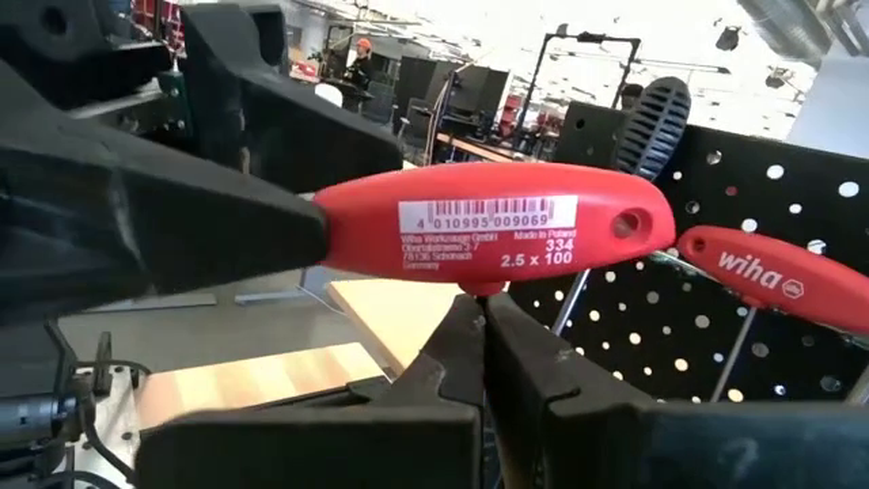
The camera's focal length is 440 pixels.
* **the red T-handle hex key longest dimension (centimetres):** 7.1
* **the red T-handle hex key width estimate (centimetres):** 2.4
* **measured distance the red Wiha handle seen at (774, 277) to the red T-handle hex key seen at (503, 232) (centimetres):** 14.5
